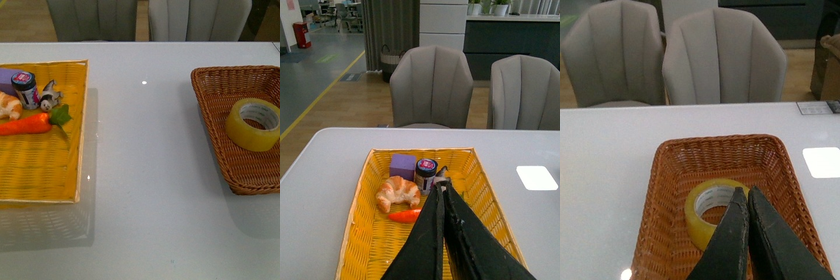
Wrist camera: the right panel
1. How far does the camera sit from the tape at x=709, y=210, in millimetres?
508 millimetres
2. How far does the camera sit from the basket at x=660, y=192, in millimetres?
504 millimetres
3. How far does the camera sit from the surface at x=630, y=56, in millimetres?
1389 millimetres
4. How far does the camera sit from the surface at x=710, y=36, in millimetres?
1119 millimetres
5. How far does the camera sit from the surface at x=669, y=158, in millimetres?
577 millimetres
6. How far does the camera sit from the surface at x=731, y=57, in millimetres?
1141 millimetres
